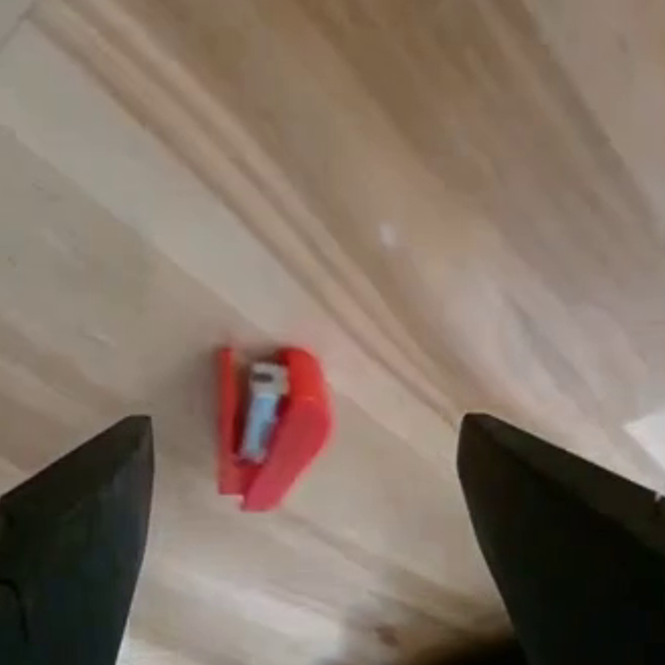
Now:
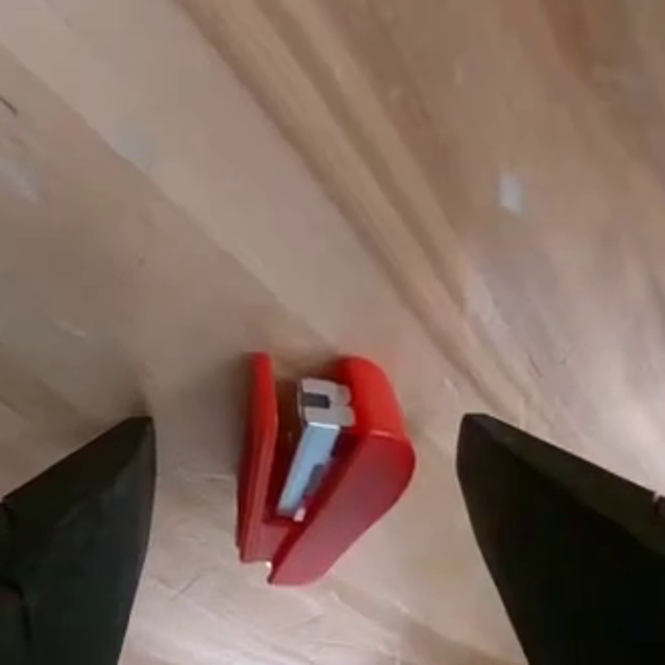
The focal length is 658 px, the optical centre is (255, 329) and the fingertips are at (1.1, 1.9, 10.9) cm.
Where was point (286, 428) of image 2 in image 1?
[244, 397]
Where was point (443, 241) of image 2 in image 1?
[348, 271]
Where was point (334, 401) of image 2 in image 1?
[275, 377]
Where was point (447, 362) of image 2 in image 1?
[361, 350]
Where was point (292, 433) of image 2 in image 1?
[247, 400]
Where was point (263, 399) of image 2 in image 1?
[228, 377]
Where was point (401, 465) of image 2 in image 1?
[323, 420]
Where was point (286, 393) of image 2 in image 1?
[243, 372]
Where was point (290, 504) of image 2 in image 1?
[249, 450]
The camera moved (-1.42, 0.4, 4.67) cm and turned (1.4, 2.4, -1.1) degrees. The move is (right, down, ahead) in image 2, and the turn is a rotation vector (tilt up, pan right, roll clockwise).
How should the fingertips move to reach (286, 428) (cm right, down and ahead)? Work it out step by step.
Same point in image 1: (244, 397)
Lens distortion: small
With the camera's turn undone = (244, 397) rotated by (-1.4, -2.4, 1.1) degrees = (215, 413)
Disparity in x = 215 - 286 = -71 px
Pixels from centre = 215 - 255 = -40 px
Depth = (focal length · move right - pixels from centre · move ahead) / disparity = (658 · (-1.42) - (-40) · 4.67) / (-71) = (-934.36 - (-186.8)) / (-71) = -747.56 / (-71) = 10.5 cm
Right of the camera = (x - centre x) · depth / focal length = (286 - 255) · 10.5 / 658 = 0.5 cm
Down from the camera = (y - centre y) · depth / focal length = (428 - 329) · 10.5 / 658 = 1.6 cm
Offset = (right, down, depth) - fingertips = (0.5, 1.6, 10.5) - (1.1, 1.9, 10.9) = (-0.6, -0.3, -0.4) cm
Between the fingers? yes
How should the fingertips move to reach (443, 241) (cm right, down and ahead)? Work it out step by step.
Same point in image 1: (348, 271)
Lens distortion: small
With the camera's turn undone = (348, 271) rotated by (-1.4, -2.4, 1.1) degrees = (321, 289)
Disparity in x = 321 - 443 = -122 px
Pixels from centre = 321 - 255 = 66 px
Depth = (focal length · move right - pixels from centre · move ahead) / disparity = (658 · (-1.42) - 66 · 4.67) / (-122) = (-934.36 - 308.22) / (-122) = -1242.58 / (-122) = 10.2 cm
Right of the camera = (x - centre x) · depth / focal length = (443 - 255) · 10.2 / 658 = 2.9 cm
Down from the camera = (y - centre y) · depth / focal length = (241 - 329) · 10.2 / 658 = -1.4 cm
Offset = (right, down, depth) - fingertips = (2.9, -1.4, 10.2) - (1.1, 1.9, 10.9) = (1.8, -3.3, -0.7) cm
Between the fingers? no
